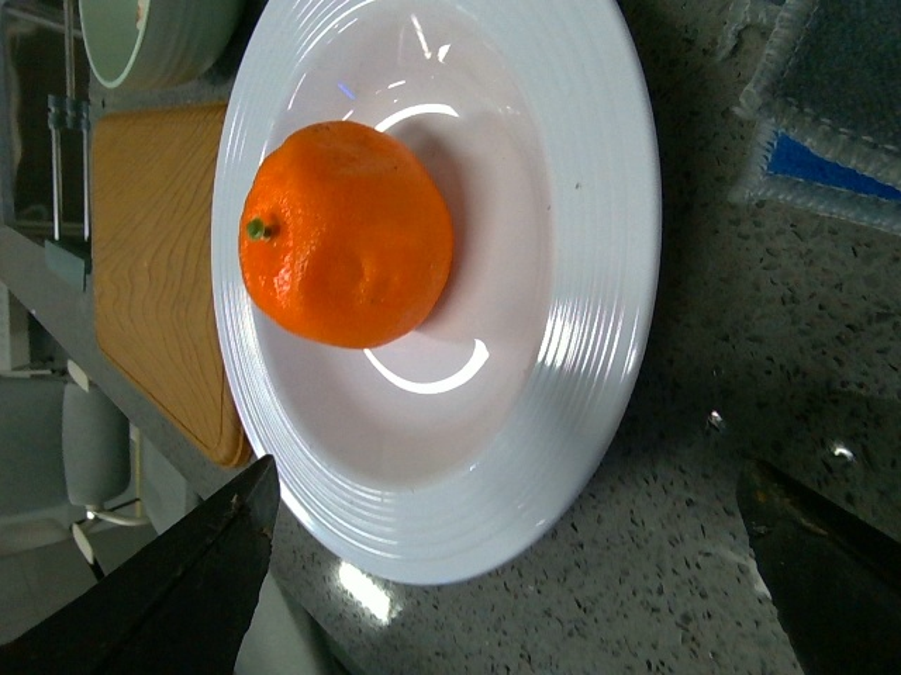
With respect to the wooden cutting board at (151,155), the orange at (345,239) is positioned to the right in the frame.
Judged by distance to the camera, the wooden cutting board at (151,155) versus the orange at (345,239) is farther.
